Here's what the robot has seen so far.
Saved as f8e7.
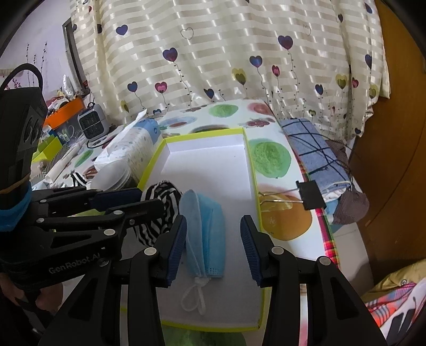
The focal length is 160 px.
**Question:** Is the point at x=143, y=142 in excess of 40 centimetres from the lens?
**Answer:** no

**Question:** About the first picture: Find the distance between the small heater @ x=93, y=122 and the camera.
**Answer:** about 47.1 centimetres

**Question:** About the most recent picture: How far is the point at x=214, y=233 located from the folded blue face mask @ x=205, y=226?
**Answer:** about 1.2 centimetres

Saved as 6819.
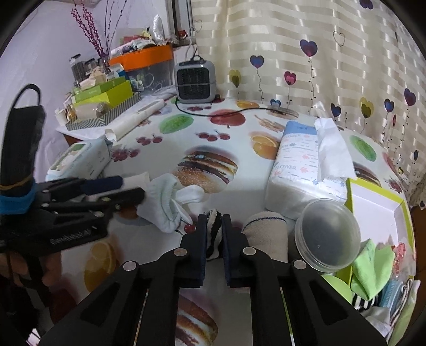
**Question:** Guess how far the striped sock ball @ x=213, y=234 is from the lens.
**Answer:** about 11.9 centimetres

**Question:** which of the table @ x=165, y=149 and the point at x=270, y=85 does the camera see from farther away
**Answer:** the point at x=270, y=85

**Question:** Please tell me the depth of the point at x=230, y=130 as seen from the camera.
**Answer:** about 33.0 centimetres

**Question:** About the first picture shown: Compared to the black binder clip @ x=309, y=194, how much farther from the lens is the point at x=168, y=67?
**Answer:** about 34.4 centimetres

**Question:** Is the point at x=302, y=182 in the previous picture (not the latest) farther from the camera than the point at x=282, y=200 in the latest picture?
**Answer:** yes

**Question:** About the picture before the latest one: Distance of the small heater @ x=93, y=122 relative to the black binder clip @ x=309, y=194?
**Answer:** about 68.3 centimetres

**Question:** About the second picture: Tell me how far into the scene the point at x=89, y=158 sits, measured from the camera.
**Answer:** about 22.7 centimetres

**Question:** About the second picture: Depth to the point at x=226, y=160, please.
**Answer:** about 26.3 centimetres

